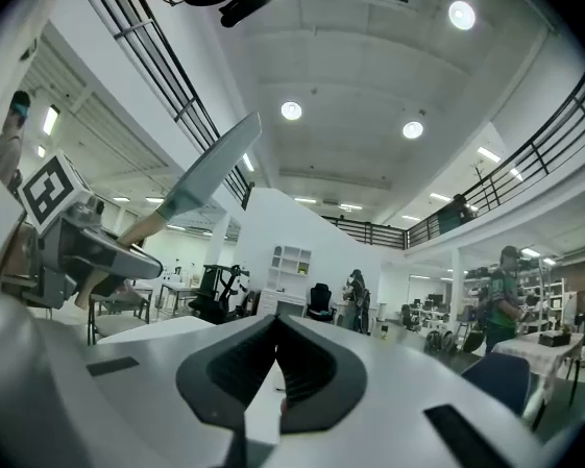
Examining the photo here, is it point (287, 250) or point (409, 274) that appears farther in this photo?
point (409, 274)

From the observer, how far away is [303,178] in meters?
7.32

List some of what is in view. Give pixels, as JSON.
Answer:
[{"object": "pan", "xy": [208, 172]}]

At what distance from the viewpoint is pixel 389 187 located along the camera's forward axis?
250.08 inches

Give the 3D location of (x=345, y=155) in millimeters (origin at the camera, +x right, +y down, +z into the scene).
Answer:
(2045, -2971, 5559)

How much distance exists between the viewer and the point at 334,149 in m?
5.41

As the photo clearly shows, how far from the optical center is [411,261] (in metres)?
4.83

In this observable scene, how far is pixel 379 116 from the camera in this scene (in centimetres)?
374.0

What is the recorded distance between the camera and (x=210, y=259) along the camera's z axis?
3.30m

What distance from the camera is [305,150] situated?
5736mm

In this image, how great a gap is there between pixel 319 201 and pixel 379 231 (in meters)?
3.89

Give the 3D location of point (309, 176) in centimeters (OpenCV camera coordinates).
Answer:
(79.2, -266.5, 710.2)

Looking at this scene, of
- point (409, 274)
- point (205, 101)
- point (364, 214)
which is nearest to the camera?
point (205, 101)

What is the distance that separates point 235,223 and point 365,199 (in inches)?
256.34

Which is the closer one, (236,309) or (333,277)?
(236,309)

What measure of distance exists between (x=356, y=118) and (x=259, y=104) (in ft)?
9.65

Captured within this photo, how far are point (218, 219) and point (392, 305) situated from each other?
688.0cm

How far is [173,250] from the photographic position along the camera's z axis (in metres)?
5.79
